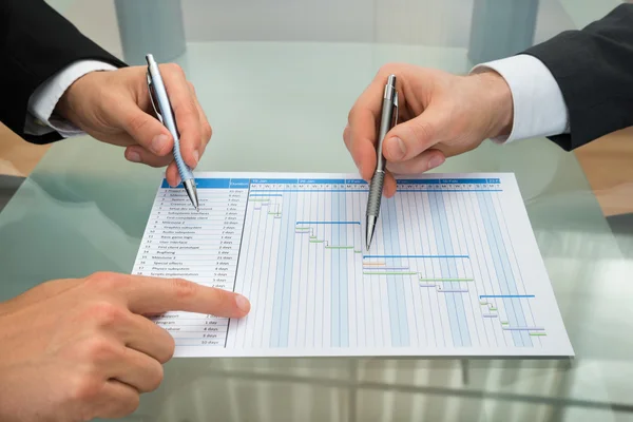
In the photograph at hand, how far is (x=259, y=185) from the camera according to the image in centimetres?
70

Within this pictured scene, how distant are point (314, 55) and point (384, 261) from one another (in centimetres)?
45

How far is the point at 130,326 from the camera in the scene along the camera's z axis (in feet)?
1.63

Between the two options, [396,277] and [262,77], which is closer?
[396,277]

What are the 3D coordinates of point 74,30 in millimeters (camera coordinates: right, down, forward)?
(-302, -226, 768)

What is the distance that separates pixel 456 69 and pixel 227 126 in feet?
1.14

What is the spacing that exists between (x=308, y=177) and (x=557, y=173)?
1.03ft

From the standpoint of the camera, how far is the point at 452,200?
26.5 inches

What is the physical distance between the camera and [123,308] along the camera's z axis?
0.50 meters

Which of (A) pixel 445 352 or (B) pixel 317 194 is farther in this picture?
(B) pixel 317 194

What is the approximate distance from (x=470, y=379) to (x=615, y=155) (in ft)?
1.40

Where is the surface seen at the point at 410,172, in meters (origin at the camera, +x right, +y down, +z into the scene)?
(0.11, -0.04, 0.69)

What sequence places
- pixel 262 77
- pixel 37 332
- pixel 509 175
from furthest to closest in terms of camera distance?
pixel 262 77 > pixel 509 175 > pixel 37 332

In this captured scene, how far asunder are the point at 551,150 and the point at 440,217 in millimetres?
236

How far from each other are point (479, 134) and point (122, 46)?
59 cm

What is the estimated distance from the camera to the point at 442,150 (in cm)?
70

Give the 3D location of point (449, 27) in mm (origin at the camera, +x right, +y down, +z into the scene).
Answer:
(214, -294, 988)

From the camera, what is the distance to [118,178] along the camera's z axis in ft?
2.51

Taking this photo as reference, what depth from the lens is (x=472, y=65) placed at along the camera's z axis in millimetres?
921

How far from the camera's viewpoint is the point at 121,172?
0.77 m

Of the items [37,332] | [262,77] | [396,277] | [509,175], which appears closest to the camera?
[37,332]

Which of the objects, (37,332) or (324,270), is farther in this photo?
(324,270)

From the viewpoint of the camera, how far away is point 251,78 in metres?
0.90
